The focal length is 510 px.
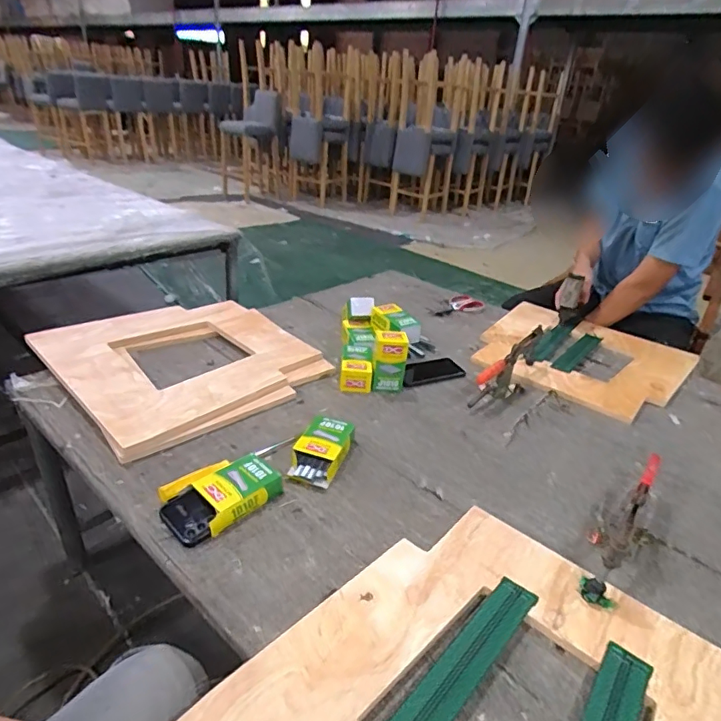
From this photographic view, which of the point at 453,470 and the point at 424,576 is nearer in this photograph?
the point at 424,576

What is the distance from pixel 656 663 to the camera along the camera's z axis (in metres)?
0.578

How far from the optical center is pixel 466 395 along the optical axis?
110.0 cm

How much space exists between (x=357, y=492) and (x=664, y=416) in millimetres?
702

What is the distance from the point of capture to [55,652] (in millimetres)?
1058

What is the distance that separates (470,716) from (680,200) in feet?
4.345

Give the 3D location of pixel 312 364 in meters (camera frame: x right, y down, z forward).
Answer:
(-0.105, 0.010, 1.123)

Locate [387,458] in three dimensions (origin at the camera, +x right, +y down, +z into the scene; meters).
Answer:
(0.047, 0.169, 0.885)

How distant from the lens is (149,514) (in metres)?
0.736

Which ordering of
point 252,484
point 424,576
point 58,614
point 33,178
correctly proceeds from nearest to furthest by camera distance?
point 424,576 → point 252,484 → point 58,614 → point 33,178

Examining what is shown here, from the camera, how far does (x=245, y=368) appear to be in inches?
41.84

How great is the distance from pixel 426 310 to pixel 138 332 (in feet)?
2.518

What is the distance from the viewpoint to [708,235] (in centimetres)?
130.4

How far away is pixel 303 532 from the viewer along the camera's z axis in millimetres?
727

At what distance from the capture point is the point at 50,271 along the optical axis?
1.332 m

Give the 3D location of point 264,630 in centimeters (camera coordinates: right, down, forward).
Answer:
(-11.1, 31.4, 59.4)

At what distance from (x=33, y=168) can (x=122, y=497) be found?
2298 millimetres

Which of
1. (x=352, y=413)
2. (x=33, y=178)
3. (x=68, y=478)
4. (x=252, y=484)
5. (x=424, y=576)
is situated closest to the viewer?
(x=424, y=576)

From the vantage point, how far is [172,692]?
0.563 meters

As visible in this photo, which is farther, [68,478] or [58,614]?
[68,478]

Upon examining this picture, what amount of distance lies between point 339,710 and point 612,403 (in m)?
0.865

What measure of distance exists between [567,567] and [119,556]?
44.05 inches

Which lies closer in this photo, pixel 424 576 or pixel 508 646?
pixel 508 646
